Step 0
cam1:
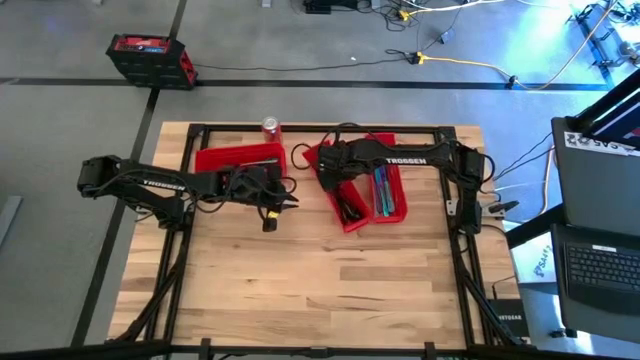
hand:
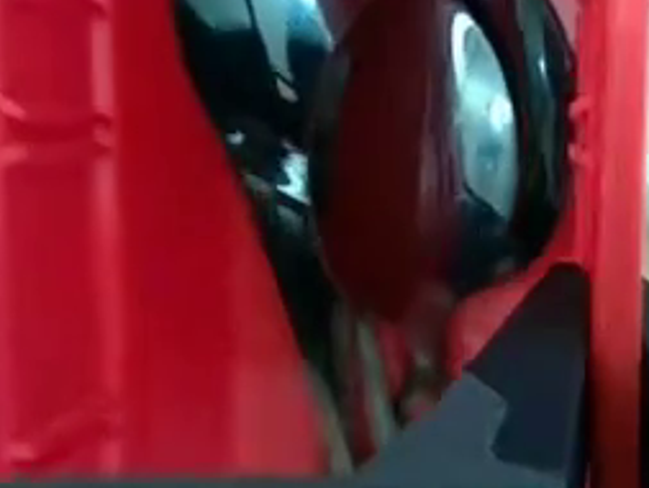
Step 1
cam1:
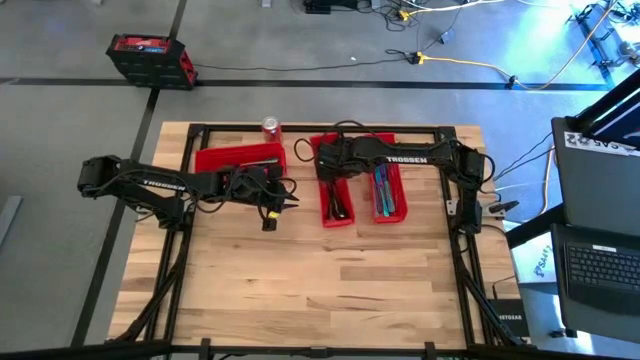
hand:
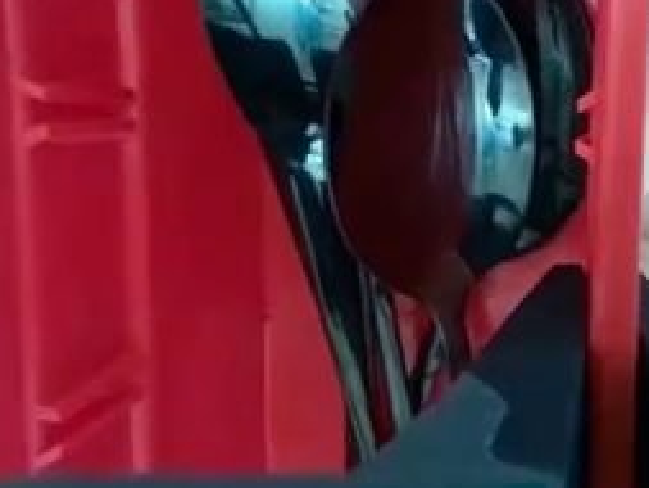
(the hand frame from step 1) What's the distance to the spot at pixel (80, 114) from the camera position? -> About 0.144 m.
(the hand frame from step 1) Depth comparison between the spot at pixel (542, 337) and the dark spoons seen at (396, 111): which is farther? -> The dark spoons seen at (396, 111).
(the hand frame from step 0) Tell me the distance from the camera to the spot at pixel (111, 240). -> About 0.158 m.
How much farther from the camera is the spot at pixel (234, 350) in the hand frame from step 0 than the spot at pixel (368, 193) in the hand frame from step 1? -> 0.051 m.
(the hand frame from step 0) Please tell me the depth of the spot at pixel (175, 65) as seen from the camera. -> About 0.171 m.
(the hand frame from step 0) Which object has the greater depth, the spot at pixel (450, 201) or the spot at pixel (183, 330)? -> The spot at pixel (183, 330).
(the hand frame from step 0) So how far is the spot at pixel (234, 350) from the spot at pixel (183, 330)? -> About 0.020 m.
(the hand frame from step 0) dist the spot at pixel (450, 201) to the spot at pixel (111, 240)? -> About 0.060 m.
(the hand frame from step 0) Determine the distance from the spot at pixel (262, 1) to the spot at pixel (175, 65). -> About 0.029 m.
